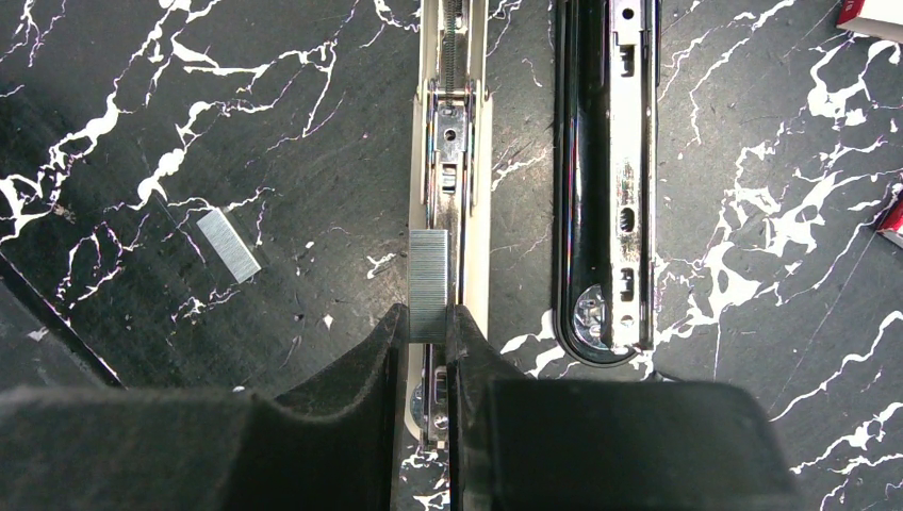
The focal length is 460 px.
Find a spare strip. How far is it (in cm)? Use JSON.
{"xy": [229, 246], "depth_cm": 19.5}
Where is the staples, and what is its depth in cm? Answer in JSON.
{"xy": [429, 272], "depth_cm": 15.1}
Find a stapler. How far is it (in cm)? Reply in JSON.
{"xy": [453, 160], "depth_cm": 16.8}
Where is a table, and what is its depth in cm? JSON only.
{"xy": [160, 106], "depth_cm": 19.7}
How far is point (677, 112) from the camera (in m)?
0.19
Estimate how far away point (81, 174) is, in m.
0.20
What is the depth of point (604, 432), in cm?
3.2
